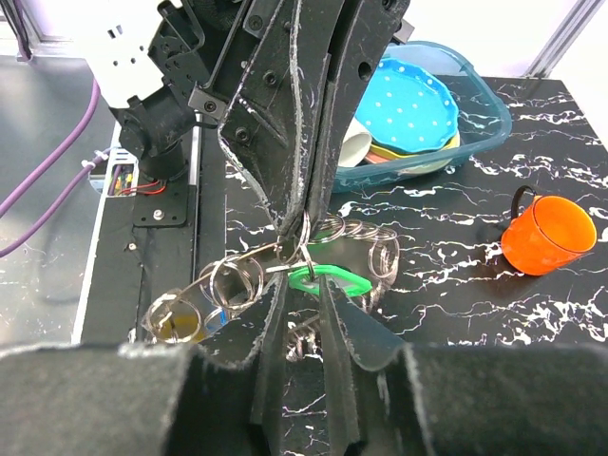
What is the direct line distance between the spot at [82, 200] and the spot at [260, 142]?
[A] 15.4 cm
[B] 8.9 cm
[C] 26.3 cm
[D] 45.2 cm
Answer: [D] 45.2 cm
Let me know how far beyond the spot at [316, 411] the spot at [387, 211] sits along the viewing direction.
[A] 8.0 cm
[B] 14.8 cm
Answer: [B] 14.8 cm
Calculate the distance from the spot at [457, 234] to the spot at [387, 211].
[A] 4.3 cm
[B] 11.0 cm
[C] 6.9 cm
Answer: [B] 11.0 cm
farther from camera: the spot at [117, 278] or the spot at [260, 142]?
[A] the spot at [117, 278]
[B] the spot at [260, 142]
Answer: [A] the spot at [117, 278]
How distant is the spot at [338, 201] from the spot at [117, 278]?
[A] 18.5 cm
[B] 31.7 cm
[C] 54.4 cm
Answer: [B] 31.7 cm
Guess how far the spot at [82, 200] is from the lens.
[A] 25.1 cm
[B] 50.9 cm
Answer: [B] 50.9 cm
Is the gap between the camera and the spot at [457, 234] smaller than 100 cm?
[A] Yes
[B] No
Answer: [A] Yes
